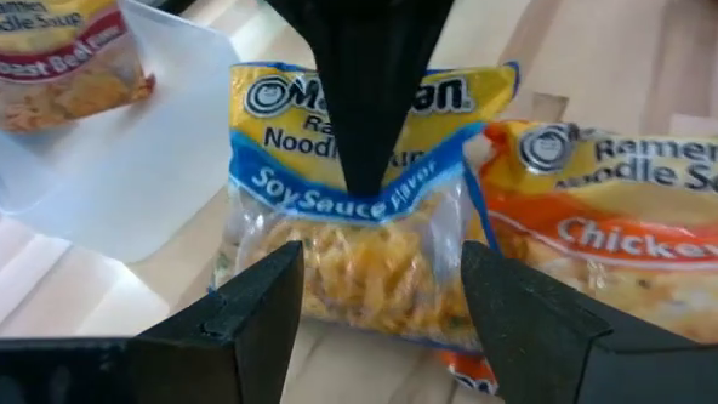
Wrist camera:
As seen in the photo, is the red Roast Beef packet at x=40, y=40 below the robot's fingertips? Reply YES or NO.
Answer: NO
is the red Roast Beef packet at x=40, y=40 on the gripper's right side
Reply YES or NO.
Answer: NO
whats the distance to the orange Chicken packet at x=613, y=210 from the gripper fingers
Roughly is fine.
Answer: approx 8 centimetres
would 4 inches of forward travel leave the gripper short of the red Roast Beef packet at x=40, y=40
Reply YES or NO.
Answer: YES
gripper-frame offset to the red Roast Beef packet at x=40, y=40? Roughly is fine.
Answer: left: 20 centimetres, up: 6 centimetres and forward: 16 centimetres
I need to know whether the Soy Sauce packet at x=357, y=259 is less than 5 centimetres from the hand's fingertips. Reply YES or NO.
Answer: YES
